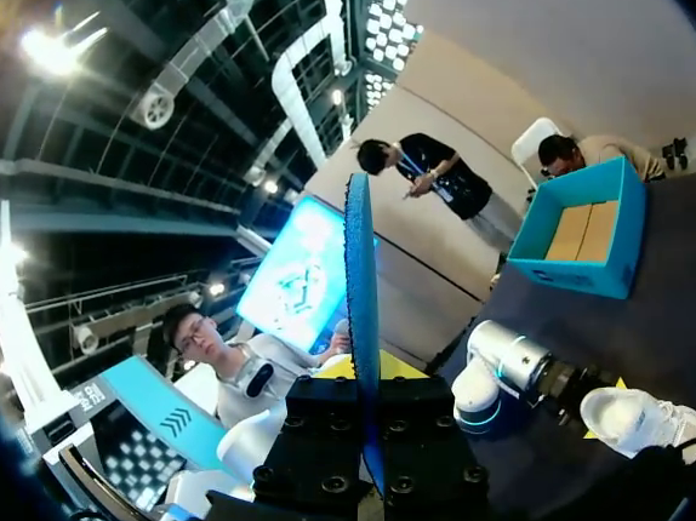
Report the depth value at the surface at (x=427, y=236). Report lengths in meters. The surface at (x=427, y=236) sits about 1.977 m away.
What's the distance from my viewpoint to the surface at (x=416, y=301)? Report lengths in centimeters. Roughly 199.6 cm from the viewpoint.
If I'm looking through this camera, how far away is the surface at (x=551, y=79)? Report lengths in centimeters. 86.0 cm from the camera.
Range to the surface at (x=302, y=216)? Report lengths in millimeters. The surface at (x=302, y=216) sits about 1836 mm away.
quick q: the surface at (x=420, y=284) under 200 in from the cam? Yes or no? Yes
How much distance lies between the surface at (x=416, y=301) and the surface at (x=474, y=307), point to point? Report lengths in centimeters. They're about 52.0 cm apart.
